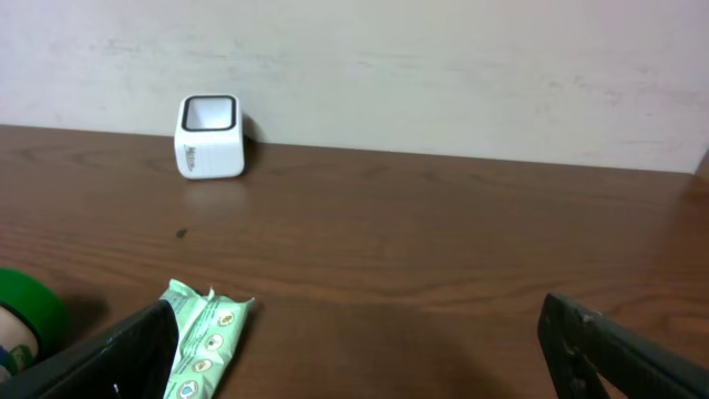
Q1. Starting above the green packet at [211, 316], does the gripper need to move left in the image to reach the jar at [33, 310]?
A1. yes

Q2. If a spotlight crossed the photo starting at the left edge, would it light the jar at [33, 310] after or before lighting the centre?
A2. before

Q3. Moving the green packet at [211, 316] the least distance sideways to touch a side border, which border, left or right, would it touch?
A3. left

